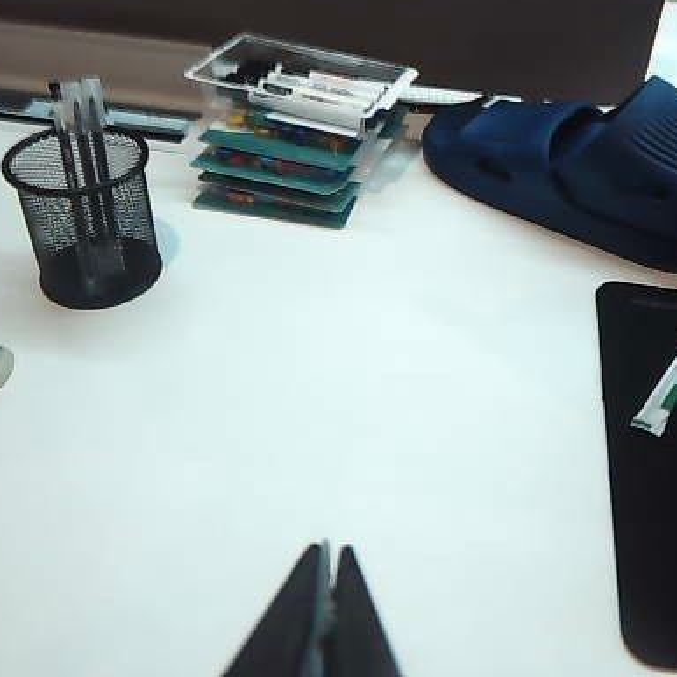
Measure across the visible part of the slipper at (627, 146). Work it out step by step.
Actual size ≈ 13.6 cm
Opposite edges: (589, 244), (654, 77)
Size in pixels = √((654 − 589)² + (244 − 77)²) = 179 px
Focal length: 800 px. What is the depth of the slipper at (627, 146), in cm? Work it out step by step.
Distance from the camera = focal length × actual size ÷ size in pixels = 800 × 13.6 ÷ 179 = 60.8 cm
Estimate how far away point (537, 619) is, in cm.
38.9
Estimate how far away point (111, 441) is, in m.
0.46
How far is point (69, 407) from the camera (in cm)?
48.3
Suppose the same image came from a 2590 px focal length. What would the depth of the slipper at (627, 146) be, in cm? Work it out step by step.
Distance from the camera = focal length × actual size ÷ size in pixels = 2590 × 13.6 ÷ 179 = 196.8 cm
